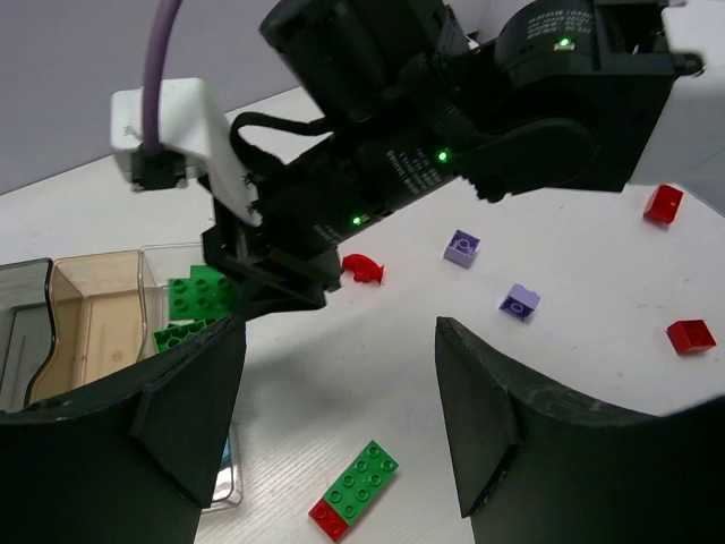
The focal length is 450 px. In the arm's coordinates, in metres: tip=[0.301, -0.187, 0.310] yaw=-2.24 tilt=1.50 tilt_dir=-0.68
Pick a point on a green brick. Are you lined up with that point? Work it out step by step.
Green brick: at (370, 470)
Spot straight below the gripper: (317, 489)
Error right in the image ≈ 0.044 m
Error up in the image ≈ 0.011 m
Image right, in the arm's axes = (cos(yaw), sin(yaw)) = (cos(-2.24), sin(-2.24)) = (-0.620, -0.784)
Image up, in the arm's axes = (-sin(yaw), cos(yaw)) = (0.784, -0.620)
Move = error right × image right + error up × image up = 0.044 × (-0.620, -0.784) + 0.011 × (0.784, -0.620) = (-0.019, -0.041) m
Goal = tip + move = (0.301, -0.187) + (-0.019, -0.041) = (0.282, -0.228) m
Length of the move = √((-0.019)² + (-0.041)²) = 0.045 m
Lined up (within 0.02 m)? 0.045 ≥ 0.02, so no
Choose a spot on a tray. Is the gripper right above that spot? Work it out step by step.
Tray: at (26, 325)
Spot straight below the gripper: (317, 489)
Error right in the image ≈ -0.305 m
Error up in the image ≈ 0.144 m
Image right, in the arm's axes = (cos(yaw), sin(yaw)) = (cos(-2.24), sin(-2.24)) = (-0.620, -0.784)
Image up, in the arm's axes = (-sin(yaw), cos(yaw)) = (0.784, -0.620)
Move = error right × image right + error up × image up = -0.305 × (-0.620, -0.784) + 0.144 × (0.784, -0.620) = (0.302, 0.150) m
Goal = tip + move = (0.301, -0.187) + (0.302, 0.150) = (0.603, -0.037) m
Length of the move = √(0.302² + 0.150²) = 0.337 m
Lined up (within 0.02 m)? 0.337 ≥ 0.02, so no
